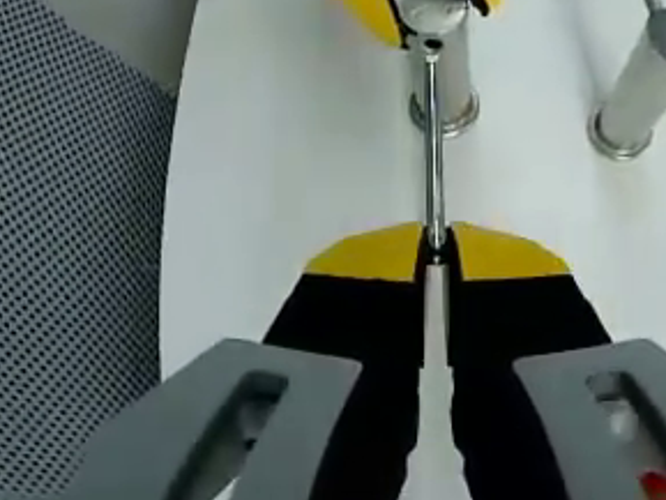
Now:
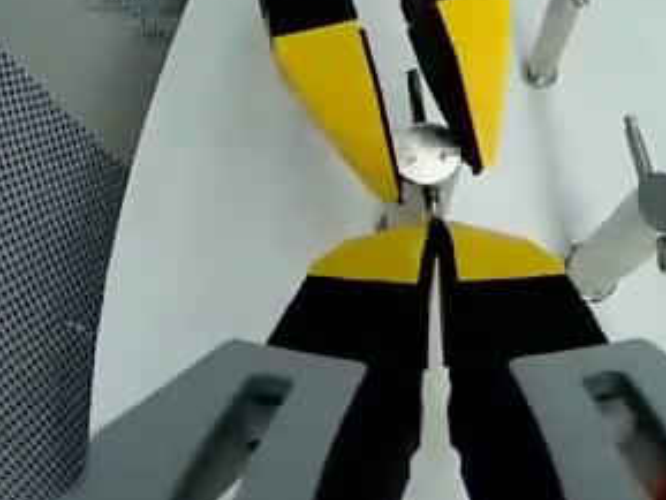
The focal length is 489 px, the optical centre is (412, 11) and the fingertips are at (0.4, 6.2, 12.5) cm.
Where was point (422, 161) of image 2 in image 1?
[429, 14]
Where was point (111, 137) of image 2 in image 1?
[163, 75]
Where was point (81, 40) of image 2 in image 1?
out of view
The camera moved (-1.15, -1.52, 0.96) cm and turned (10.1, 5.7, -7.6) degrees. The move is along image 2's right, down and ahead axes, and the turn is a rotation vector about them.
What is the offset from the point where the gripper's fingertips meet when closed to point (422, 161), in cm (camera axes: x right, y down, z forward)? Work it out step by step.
Same point in image 1: (429, 14)
Lens distortion: too large to triangulate
Depth ≈ 12.1 cm
Right of the camera = (x − centre x) × depth ÷ focal length = (422 − 412) × 12.1 ÷ 489 = 0.2 cm
Down from the camera = (y − centre y) × depth ÷ focal length = (161 − 11) × 12.1 ÷ 489 = 3.7 cm
Offset = (right, down, depth) − fingertips = (0.2, 3.7, 12.1) − (0.4, 6.2, 12.5) = (-0.2, -2.5, -0.4) cm
Between the fingers? no
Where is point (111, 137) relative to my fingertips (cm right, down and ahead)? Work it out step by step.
Same point in image 1: (163, 75)
Lens distortion: too large to triangulate
Depth ≈ 22.0 cm
Right of the camera ≈ -16.1 cm
Down from the camera ≈ 6.7 cm
Offset = (right, down, depth) − fingertips = (-16.1, 6.7, 22.0) − (0.4, 6.2, 12.5) = (-16.5, 0.5, 9.5) cm
Between the fingers? no
